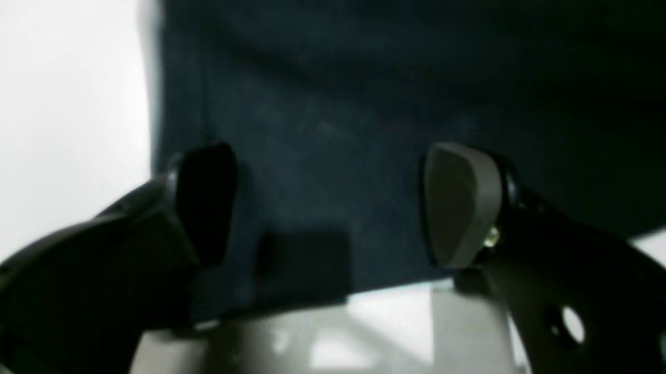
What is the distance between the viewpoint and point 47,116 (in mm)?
119

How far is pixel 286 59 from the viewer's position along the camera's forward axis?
0.118 metres

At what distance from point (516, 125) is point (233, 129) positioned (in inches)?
4.45

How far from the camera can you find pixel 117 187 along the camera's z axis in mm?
116

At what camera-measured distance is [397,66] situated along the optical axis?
11.8 centimetres

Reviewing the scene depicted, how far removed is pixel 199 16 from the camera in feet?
0.425

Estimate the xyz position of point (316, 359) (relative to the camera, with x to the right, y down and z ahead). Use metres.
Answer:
(-0.009, 0.065, 0.108)

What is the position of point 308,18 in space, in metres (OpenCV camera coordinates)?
(-0.014, -0.080, 0.132)

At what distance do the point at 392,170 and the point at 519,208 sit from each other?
2.06 inches

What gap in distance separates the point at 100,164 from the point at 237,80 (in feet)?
0.222

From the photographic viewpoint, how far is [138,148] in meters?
0.119

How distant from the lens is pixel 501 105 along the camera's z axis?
0.115 m

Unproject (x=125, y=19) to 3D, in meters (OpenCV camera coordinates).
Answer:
(-0.099, -0.079, 0.130)

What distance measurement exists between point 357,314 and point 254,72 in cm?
10.6

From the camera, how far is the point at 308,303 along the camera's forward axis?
108 millimetres

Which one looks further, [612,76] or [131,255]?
[612,76]

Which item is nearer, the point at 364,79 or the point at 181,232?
the point at 181,232

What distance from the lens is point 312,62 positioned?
0.119 meters

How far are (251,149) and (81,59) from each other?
3.64 inches
